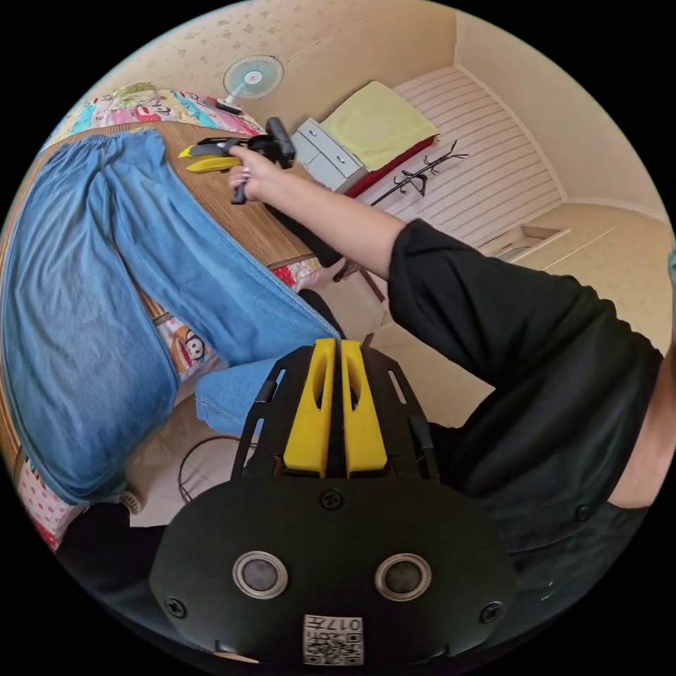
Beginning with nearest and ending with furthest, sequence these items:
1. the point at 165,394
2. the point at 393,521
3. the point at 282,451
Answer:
the point at 393,521, the point at 282,451, the point at 165,394

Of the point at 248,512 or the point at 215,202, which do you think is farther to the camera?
the point at 215,202

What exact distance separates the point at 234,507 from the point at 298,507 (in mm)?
19

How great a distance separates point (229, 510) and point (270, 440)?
30mm

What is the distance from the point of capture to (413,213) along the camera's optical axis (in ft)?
6.983

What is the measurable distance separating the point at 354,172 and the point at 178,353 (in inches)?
94.35

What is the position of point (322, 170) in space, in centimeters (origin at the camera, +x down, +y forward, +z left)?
(-197.5, 171.3, 21.4)

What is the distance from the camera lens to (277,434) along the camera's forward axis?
69 millimetres

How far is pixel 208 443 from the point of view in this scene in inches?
33.25

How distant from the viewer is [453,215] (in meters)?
1.978

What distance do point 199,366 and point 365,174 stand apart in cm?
257.4

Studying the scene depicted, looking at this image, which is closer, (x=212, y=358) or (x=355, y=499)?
(x=355, y=499)

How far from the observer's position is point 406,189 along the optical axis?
194.9 cm

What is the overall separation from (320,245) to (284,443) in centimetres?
68.8

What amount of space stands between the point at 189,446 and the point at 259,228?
1.052 metres

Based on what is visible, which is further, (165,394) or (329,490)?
(165,394)

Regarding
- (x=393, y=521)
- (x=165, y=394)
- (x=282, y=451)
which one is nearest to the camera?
(x=393, y=521)

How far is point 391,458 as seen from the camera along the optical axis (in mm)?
62

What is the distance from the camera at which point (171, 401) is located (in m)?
0.324

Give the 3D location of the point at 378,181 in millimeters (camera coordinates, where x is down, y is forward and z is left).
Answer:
(-2105, 1996, -479)

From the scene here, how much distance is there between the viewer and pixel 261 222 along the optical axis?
1.446 feet

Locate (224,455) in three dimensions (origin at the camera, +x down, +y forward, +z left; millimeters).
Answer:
(596, 879, 634)

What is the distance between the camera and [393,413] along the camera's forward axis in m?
0.078
